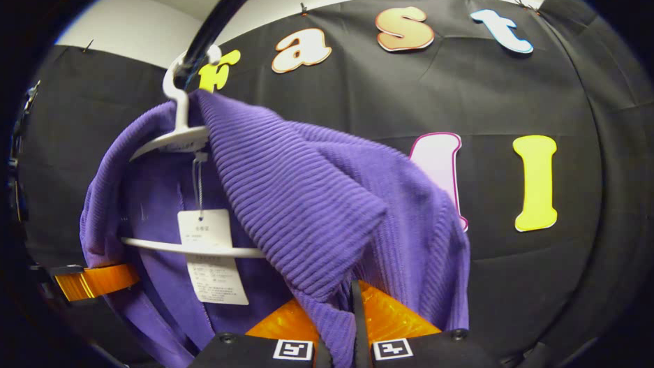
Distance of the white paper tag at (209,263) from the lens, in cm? It's 14.2 cm away.
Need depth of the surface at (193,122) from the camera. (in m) 0.140 m.
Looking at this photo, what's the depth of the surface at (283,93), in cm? Somewhere near 65.1 cm.
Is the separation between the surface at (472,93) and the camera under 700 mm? yes
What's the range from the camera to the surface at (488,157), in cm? Depth: 43.5 cm.
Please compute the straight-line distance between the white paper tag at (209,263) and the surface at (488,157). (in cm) 58.0 cm or so.
